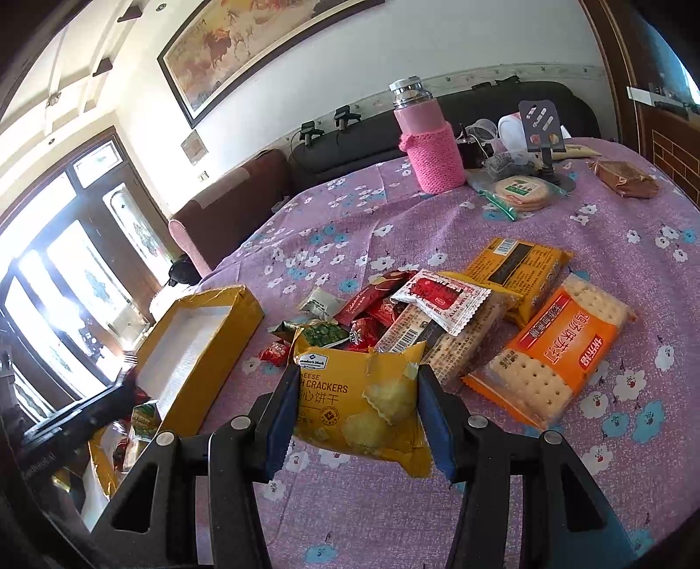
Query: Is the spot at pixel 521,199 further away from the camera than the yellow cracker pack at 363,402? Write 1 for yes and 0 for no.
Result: 1
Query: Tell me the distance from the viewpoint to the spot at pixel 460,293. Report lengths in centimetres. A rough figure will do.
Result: ~17 centimetres
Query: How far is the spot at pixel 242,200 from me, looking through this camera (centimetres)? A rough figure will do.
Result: ~147 centimetres
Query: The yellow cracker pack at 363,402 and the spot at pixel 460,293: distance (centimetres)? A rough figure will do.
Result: ~11 centimetres
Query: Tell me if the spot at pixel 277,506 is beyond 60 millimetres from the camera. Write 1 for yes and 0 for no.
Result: 1
